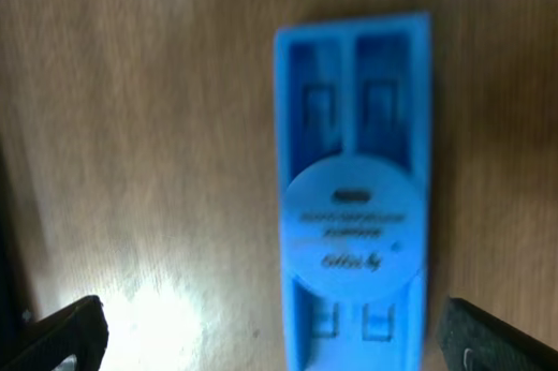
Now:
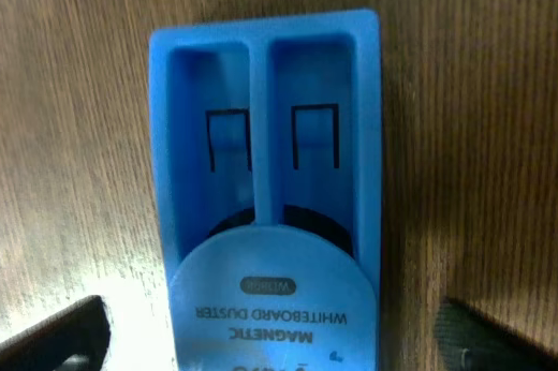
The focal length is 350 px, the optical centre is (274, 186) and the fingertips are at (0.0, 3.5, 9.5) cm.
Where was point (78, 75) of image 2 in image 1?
[208, 64]
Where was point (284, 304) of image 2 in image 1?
[362, 209]
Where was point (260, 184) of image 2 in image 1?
[347, 128]
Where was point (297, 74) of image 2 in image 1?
[370, 59]
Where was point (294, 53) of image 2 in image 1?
[369, 44]
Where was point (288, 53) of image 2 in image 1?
[365, 44]
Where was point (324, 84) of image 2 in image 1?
[388, 66]
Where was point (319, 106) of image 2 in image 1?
[383, 82]
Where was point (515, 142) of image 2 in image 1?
[518, 111]
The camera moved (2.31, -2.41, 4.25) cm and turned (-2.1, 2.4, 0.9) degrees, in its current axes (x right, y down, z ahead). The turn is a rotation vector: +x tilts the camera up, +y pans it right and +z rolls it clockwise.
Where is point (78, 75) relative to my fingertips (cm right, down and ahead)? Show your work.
Same point in image 1: (208, 64)
Lens distortion: small
Without the rotation = (208, 64) rotated by (2.1, -2.4, -0.9) degrees = (190, 49)
Shift in x = 190 - 78 = 112 px
Pixels from centre = 190 - 274 = -84 px
Depth = (focal length * move right - pixels from centre * move ahead) / shift = (350 * 2.31 - (-84) * 4.25) / 112 = (808.5 - (-357)) / 112 = 1165.5 / 112 = 10.4 cm
Right of the camera = (x - centre x) * depth / focal length = (78 - 274) * 10.4 / 350 = -5.8 cm
Down from the camera = (y - centre y) * depth / focal length = (75 - 186) * 10.4 / 350 = -3.3 cm
From the fingertips = (right, down, depth) - fingertips = (-5.8, -3.3, 10.4) - (0.0, 3.5, 9.5) = (-5.8, -6.8, 0.9) cm
Between the fingers? no
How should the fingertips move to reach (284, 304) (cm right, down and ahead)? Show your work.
Same point in image 1: (362, 209)
Lens distortion: small
Without the rotation = (362, 209) rotated by (2.1, -2.4, -0.9) degrees = (347, 195)
Shift in y = 195 - 304 = -109 px
Pixels from centre = 195 - 186 = 9 px
Depth = (focal length * move down - pixels from centre * move ahead) / shift = (350 * (-2.41) - 9 * 4.25) / (-109) = (-843.5 - 38.25) / (-109) = -881.75 / (-109) = 8.1 cm
Right of the camera = (x - centre x) * depth / focal length = (284 - 274) * 8.1 / 350 = 0.2 cm
Down from the camera = (y - centre y) * depth / focal length = (304 - 186) * 8.1 / 350 = 2.7 cm
From the fingertips = (right, down, depth) - fingertips = (0.2, 2.7, 8.1) - (0.0, 3.5, 9.5) = (0.2, -0.8, -1.4) cm
Between the fingers? maybe
